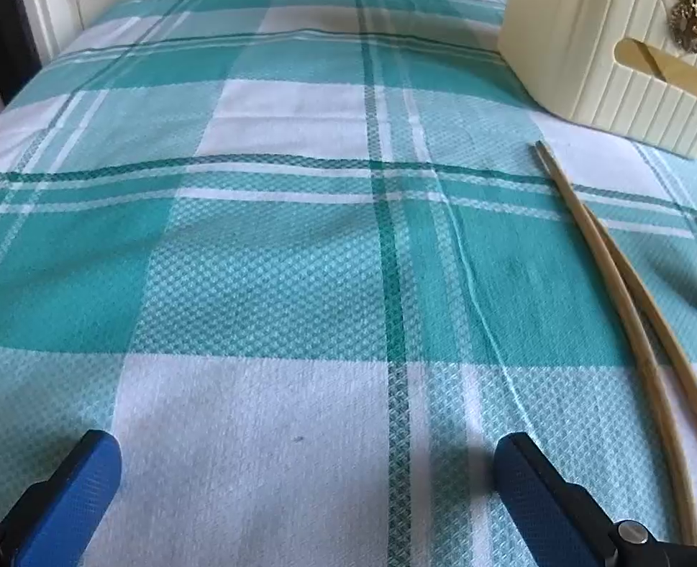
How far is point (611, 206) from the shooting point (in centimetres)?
19.1

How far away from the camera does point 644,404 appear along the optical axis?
0.408 feet

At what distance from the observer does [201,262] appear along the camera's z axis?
0.145 meters

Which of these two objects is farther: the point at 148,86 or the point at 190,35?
the point at 190,35

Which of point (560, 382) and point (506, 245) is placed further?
point (506, 245)

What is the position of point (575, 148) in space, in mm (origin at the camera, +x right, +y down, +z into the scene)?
(130, -77, 221)

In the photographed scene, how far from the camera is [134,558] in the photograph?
0.085 meters

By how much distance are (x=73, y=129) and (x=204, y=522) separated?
21.2 centimetres

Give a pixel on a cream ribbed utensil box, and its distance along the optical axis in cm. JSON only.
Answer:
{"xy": [618, 44], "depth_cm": 19.6}

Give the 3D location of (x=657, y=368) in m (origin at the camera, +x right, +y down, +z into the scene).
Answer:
(0.112, 0.028, 0.130)

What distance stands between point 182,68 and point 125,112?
2.34 inches

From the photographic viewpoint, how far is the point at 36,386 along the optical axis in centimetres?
11.0

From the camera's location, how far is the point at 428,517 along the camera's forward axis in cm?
10.0

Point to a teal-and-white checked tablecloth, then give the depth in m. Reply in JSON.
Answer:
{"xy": [279, 266], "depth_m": 0.147}

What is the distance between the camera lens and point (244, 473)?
0.338ft

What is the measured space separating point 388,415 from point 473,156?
0.446 feet

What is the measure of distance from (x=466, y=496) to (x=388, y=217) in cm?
10.3

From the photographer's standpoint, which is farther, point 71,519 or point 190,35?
point 190,35

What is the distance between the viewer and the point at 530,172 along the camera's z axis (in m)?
0.198
